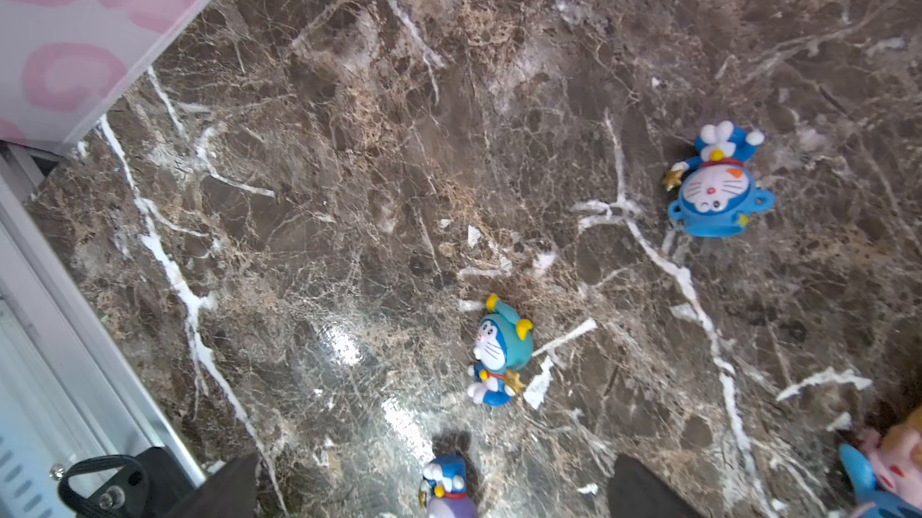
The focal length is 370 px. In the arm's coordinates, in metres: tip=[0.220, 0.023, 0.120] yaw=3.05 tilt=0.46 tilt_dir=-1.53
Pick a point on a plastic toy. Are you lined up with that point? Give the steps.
Plastic toy: pixel (502, 352)
Spot straight below the gripper: (446, 358)
Error right in the picture ≈ 0.027 m
Error up in the picture ≈ 0.011 m
Picture right, in the arm's axes = (cos(yaw), sin(yaw)) = (cos(3.05), sin(3.05)) = (-0.996, 0.091)
Picture up, in the arm's axes = (-sin(yaw), cos(yaw)) = (-0.091, -0.996)
Move = error right · picture right + error up · picture up = 0.027 · (-0.996, 0.091) + 0.011 · (-0.091, -0.996) = (-0.028, -0.008) m
New position = tip + move = (0.220, 0.023) + (-0.028, -0.008) = (0.192, 0.015) m
Distance to move = √((-0.028)² + (-0.008)²) = 0.029 m
Lined up (within 0.02 m)? 0.029 ≥ 0.02, so no
